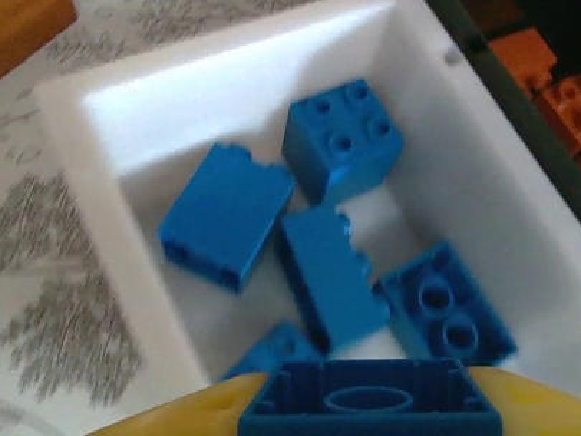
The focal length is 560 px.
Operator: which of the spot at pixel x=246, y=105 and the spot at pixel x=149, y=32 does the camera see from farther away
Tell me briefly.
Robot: the spot at pixel x=149, y=32
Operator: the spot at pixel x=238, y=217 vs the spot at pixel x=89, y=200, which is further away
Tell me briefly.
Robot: Looks like the spot at pixel x=238, y=217.
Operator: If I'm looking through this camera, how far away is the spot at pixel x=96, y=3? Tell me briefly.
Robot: About 25.8 cm.
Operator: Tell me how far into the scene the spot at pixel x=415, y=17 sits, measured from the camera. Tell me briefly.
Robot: It's roughly 17.6 cm from the lens.
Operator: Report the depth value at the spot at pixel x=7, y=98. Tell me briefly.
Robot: Looks like 23.7 cm.
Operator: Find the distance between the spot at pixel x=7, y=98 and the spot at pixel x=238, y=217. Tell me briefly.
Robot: Straight line: 11.6 cm.
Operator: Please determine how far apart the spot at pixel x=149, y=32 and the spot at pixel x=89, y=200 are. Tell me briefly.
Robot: It comes to 13.8 cm.
